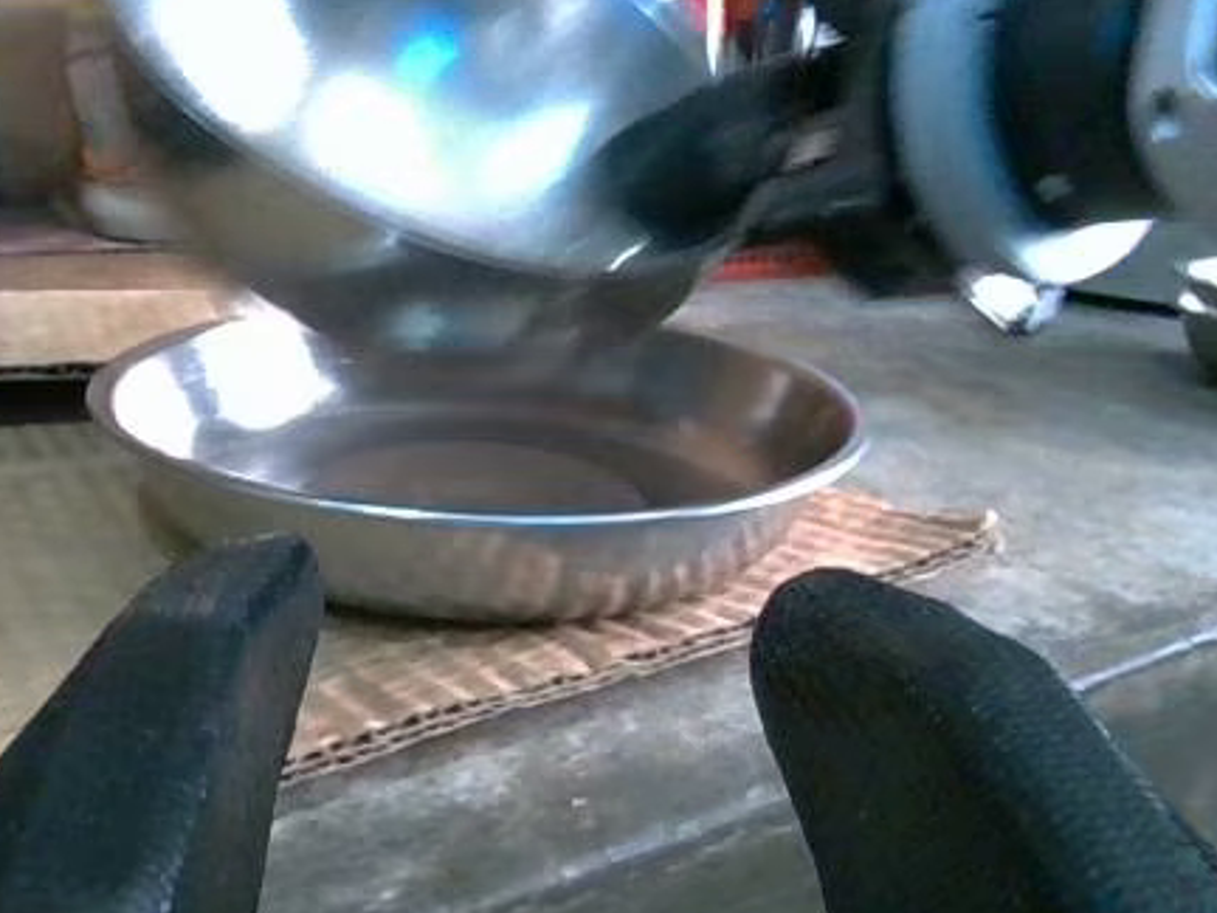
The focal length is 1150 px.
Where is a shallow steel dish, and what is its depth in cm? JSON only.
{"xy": [601, 483], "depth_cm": 27.7}
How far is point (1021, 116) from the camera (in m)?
0.180
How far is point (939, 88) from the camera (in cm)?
18.1
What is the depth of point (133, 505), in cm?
25.3
